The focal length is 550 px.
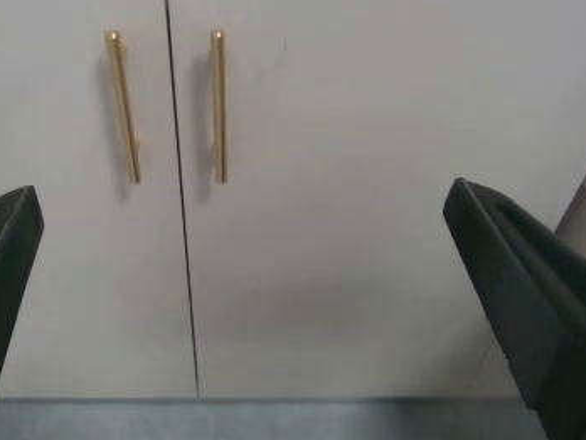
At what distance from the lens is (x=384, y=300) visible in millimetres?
682

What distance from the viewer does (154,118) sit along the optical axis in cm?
46.5

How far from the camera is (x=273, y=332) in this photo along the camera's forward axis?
2.300ft

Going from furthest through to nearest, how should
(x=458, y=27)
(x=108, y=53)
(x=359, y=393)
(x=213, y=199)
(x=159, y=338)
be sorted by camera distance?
(x=359, y=393)
(x=159, y=338)
(x=213, y=199)
(x=458, y=27)
(x=108, y=53)

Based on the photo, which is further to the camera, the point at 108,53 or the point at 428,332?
the point at 428,332

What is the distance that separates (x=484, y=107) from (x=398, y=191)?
109mm

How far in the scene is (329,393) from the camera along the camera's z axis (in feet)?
2.68

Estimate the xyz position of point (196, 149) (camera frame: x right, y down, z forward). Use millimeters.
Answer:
(-90, -65, 496)

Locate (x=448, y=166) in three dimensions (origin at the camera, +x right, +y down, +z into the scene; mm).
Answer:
(144, -51, 550)

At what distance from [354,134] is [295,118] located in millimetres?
57

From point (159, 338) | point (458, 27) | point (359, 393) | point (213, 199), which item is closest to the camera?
point (458, 27)

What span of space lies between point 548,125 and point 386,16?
0.651ft

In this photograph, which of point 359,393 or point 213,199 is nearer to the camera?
point 213,199

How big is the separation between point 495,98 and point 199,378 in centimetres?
51.3

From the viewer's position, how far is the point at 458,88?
0.49 metres

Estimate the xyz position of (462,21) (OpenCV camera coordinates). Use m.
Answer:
(0.127, -0.153, 0.447)

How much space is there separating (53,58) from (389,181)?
1.072 feet

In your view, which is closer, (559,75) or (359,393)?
(559,75)

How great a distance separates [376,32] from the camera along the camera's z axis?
0.44 meters

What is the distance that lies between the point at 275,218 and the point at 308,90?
0.15 meters

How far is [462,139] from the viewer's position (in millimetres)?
529

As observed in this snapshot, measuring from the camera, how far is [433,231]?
0.61m

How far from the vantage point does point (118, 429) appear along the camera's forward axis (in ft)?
2.75
